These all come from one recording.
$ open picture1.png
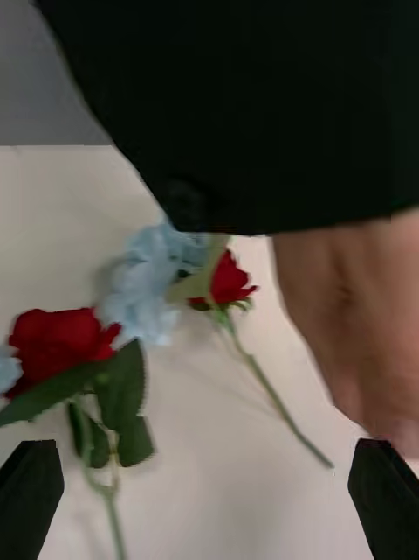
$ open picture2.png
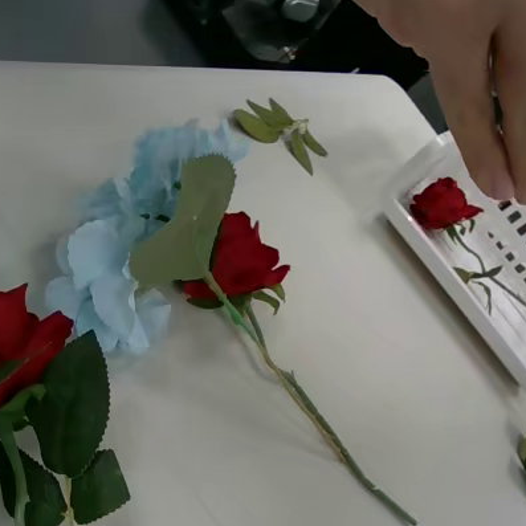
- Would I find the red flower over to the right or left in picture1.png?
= left
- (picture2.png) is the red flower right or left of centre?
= right
